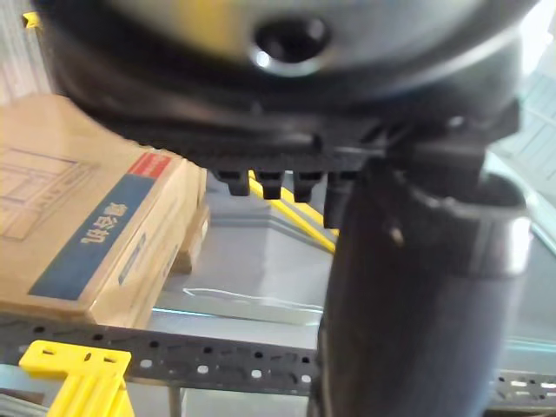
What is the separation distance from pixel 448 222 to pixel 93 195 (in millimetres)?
686

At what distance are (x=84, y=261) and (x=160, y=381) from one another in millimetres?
300

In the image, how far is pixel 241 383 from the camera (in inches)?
11.11

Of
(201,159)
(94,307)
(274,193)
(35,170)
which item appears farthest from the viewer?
(35,170)

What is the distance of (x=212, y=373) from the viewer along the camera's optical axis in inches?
11.01

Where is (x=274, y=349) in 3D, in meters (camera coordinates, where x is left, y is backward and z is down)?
(0.018, -0.314, 0.149)

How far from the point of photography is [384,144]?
5.4cm

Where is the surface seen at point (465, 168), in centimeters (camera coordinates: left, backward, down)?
(-3.3, -4.9, -1.1)

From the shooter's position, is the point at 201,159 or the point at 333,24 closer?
the point at 333,24

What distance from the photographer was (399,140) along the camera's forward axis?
0.173ft

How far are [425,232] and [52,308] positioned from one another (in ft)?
1.70

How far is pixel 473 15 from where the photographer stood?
0.129 feet

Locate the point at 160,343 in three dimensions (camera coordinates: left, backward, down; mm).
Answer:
(142, -288, 130)

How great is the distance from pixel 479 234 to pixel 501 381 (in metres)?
0.45

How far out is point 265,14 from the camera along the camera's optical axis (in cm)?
4.0

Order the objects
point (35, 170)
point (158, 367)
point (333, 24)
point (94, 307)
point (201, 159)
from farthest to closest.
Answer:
point (35, 170) > point (94, 307) > point (158, 367) > point (201, 159) > point (333, 24)

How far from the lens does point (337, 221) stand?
115 millimetres

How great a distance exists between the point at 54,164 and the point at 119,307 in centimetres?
38.4

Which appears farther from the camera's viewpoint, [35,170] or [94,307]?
[35,170]

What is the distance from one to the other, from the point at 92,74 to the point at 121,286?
0.55 metres

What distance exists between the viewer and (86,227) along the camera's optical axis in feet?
1.63

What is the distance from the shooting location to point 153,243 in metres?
0.63
